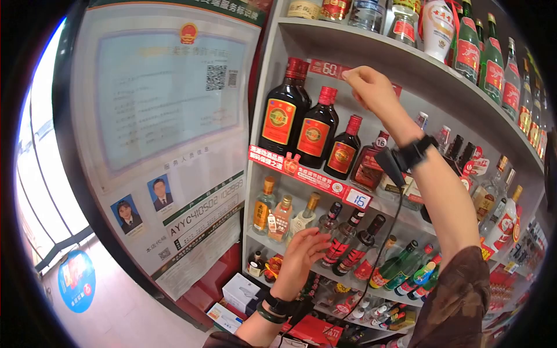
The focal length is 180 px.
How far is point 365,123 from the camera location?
0.582m

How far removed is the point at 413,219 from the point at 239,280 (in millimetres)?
843

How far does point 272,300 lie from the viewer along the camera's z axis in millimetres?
300

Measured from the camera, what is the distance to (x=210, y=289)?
32.57 inches

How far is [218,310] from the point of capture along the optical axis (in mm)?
729

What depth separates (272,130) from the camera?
1.419 feet

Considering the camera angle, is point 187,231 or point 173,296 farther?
point 173,296

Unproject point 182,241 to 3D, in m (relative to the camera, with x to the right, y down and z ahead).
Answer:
(-0.259, 0.165, 0.360)

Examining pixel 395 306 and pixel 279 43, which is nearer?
pixel 279 43

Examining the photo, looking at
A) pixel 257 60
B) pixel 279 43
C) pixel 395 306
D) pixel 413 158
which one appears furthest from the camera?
pixel 395 306

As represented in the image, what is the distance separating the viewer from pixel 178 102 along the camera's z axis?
0.817ft

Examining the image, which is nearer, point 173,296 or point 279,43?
point 279,43

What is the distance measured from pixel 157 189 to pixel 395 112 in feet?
1.355

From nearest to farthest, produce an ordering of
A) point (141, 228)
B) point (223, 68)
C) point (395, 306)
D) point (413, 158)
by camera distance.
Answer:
point (413, 158) → point (141, 228) → point (223, 68) → point (395, 306)

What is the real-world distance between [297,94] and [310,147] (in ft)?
0.440

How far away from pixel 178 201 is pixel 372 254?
56.9 centimetres

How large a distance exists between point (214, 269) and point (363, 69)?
1.101 metres

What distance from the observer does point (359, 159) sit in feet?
1.332

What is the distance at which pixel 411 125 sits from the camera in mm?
201

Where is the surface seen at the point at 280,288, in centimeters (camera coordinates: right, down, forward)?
(-1.6, 23.2, 30.8)

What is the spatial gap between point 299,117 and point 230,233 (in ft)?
1.709

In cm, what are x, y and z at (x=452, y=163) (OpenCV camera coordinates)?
(39.2, -2.7, 28.7)

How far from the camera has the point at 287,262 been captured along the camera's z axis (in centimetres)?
33.5
